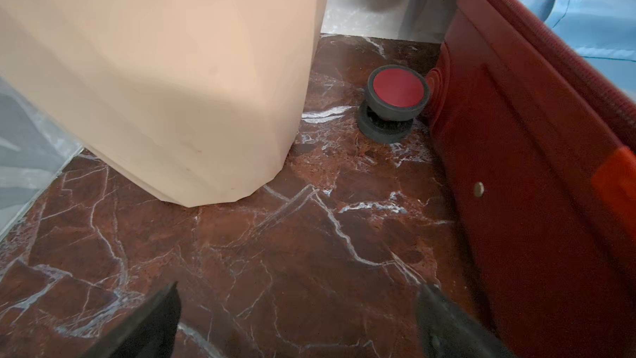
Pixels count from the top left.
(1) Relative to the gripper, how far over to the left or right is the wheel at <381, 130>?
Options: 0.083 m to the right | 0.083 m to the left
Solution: 0.083 m to the right
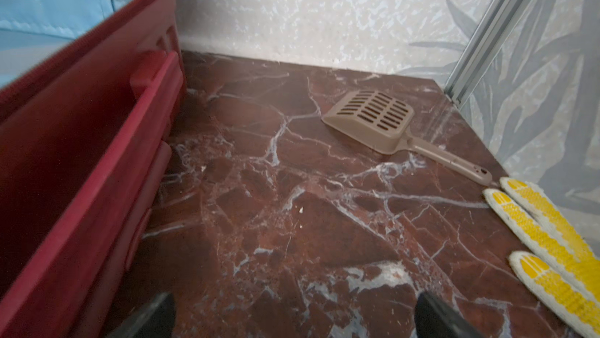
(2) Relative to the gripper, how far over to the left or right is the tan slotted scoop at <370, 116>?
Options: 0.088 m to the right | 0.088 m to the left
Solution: 0.088 m to the right
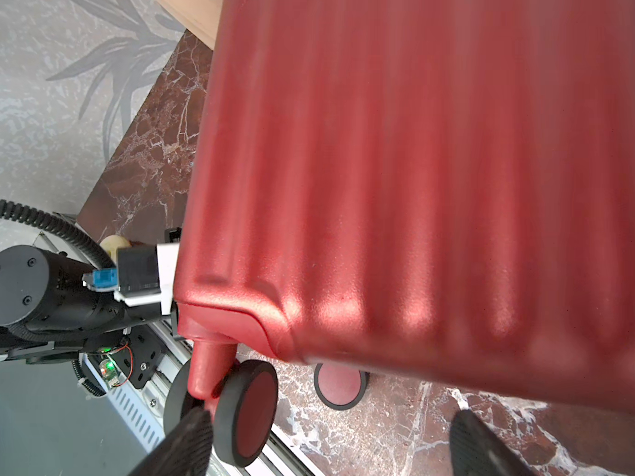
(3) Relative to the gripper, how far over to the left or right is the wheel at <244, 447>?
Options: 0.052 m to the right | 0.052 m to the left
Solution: 0.052 m to the left
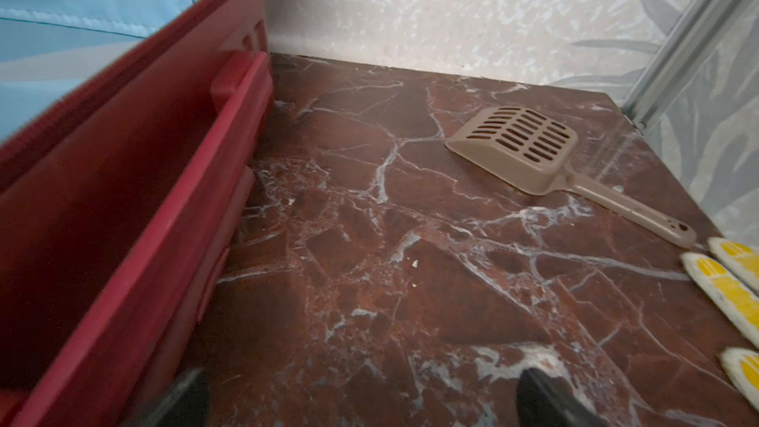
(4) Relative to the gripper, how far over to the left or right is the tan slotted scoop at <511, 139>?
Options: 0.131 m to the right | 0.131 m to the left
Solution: 0.131 m to the right
